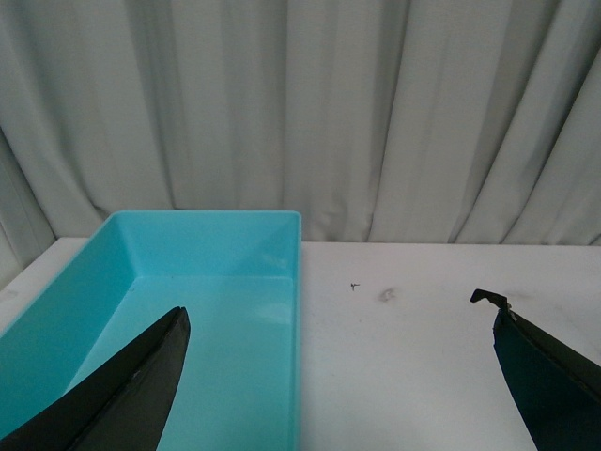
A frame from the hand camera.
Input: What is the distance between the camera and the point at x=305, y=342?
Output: The point at x=305, y=342 sits 17.0 inches from the camera.
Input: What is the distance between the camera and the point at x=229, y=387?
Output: The point at x=229, y=387 sits 14.8 inches from the camera.
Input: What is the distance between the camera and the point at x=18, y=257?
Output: The point at x=18, y=257 sits 21.3 inches from the camera.
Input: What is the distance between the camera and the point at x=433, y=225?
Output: The point at x=433, y=225 sits 23.0 inches from the camera.
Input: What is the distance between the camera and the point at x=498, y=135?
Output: The point at x=498, y=135 sits 19.7 inches from the camera.
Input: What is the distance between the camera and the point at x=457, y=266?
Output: The point at x=457, y=266 sits 22.1 inches from the camera.
